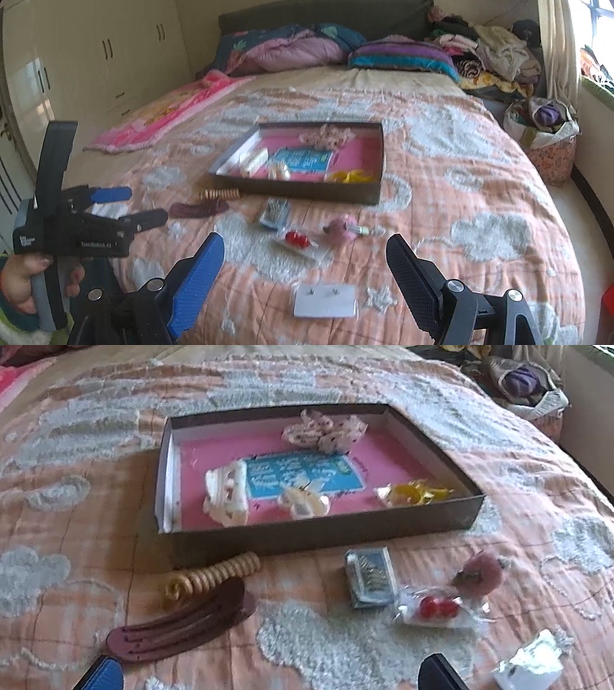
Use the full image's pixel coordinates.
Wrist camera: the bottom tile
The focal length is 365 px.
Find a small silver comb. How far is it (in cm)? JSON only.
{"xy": [368, 577], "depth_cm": 26.3}
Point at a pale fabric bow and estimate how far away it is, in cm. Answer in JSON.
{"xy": [324, 430], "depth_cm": 41.6}
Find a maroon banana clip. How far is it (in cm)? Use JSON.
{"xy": [181, 630], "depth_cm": 24.5}
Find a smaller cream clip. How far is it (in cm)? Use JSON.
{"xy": [304, 499], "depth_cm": 31.1}
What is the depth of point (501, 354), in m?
1.372
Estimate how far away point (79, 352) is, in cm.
99.7
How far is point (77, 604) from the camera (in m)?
0.258
